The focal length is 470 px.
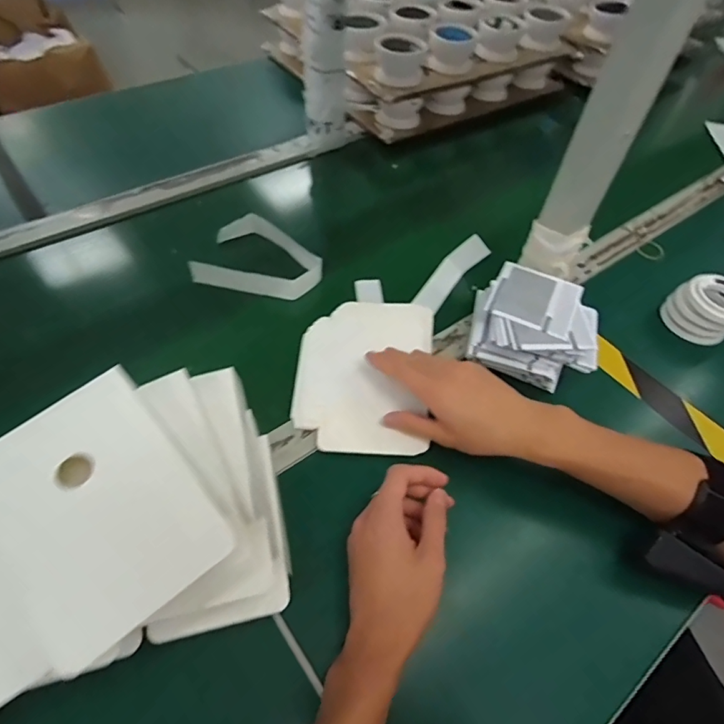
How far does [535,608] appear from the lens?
1.528ft

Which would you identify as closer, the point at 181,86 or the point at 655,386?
the point at 655,386

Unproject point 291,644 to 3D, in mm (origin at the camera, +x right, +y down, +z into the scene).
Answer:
(-52, 210, 342)

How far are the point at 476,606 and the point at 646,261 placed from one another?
1.693ft

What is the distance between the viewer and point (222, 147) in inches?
52.05

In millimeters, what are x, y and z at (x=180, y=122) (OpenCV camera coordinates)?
(-472, -621, 1242)

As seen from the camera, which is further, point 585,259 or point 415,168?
point 415,168

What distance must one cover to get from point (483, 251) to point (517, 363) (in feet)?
0.56

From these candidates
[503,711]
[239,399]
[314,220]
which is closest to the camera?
[239,399]

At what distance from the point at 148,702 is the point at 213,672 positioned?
10.1 cm

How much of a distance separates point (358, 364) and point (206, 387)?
0.597 ft

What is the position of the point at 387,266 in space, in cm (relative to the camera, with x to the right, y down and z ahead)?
(5.1, -19.0, 94.8)

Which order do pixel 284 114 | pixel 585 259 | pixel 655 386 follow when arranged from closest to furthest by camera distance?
pixel 655 386 < pixel 585 259 < pixel 284 114

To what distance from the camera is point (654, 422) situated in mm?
485

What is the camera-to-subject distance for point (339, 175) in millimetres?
834

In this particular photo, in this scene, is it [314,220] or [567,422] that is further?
[314,220]

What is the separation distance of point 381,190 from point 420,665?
29.39 inches

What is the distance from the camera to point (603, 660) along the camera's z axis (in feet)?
1.42

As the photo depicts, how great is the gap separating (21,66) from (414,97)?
2.14 meters

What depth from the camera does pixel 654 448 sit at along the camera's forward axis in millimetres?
392

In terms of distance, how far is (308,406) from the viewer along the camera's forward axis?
0.47 metres

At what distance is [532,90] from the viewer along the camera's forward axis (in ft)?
2.99

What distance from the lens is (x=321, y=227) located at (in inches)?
34.48
